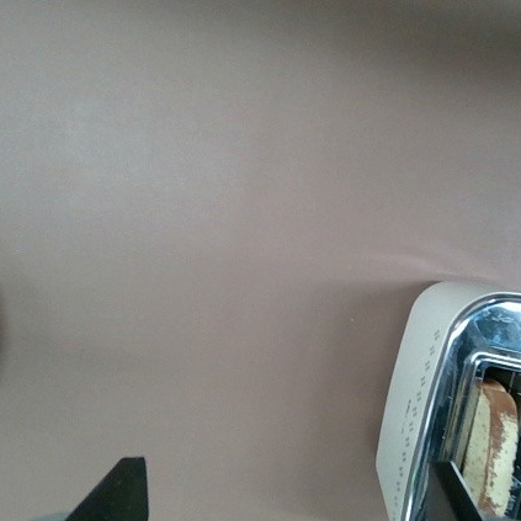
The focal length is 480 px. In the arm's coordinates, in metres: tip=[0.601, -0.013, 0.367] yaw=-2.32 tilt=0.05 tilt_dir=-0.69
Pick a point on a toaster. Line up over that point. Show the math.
Toaster: pixel (419, 407)
Spot straight below the gripper: (311, 327)
Offset right in the image ~ 0.090 m
Offset up in the image ~ -0.045 m
Image right, in the arm's axes = (cos(yaw), sin(yaw)) = (cos(-2.32), sin(-2.32)) = (-0.681, -0.732)
Image up, in the arm's axes = (-sin(yaw), cos(yaw)) = (0.732, -0.681)
Move = offset right * image right + offset up * image up = 0.090 * (-0.681, -0.732) + (-0.045) * (0.732, -0.681) = (-0.094, -0.035) m
Target = tip + move = (0.601, -0.013) + (-0.094, -0.035) = (0.507, -0.048) m
Length of the move = sqrt((-0.094)**2 + (-0.035)**2) = 0.100 m
Lined up already (within 0.02 m)? 0.100 >= 0.02, so no
